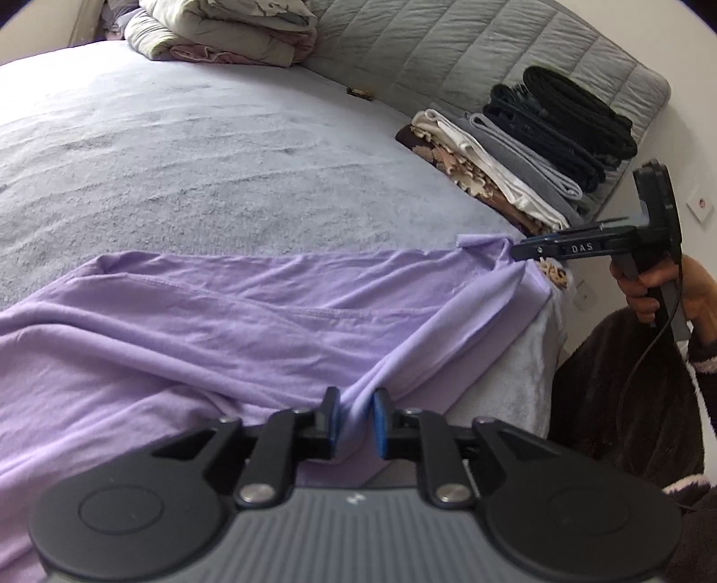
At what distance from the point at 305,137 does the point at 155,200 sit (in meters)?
0.285

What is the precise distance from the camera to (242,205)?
267 millimetres

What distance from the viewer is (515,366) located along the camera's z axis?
0.262 m

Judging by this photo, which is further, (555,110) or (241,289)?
(555,110)

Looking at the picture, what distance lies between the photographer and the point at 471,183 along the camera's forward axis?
0.548 meters

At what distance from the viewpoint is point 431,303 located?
26.5cm

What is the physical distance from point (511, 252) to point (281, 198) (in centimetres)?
25.0

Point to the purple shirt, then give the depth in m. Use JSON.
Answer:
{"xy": [223, 323], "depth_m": 0.175}

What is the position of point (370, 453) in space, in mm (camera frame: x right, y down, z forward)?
(8, 69, 157)

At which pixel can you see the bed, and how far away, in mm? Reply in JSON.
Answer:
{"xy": [201, 157], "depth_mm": 302}

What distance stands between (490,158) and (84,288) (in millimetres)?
605

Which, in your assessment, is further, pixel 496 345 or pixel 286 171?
pixel 286 171

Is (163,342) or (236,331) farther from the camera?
(236,331)

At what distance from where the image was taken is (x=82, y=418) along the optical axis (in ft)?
0.343

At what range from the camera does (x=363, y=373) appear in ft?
0.600

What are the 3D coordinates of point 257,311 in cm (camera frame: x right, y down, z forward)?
(-5.6, -0.3, 18.7)

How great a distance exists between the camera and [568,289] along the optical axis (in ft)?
1.494

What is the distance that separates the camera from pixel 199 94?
44.4cm

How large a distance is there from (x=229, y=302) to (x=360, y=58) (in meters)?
1.072
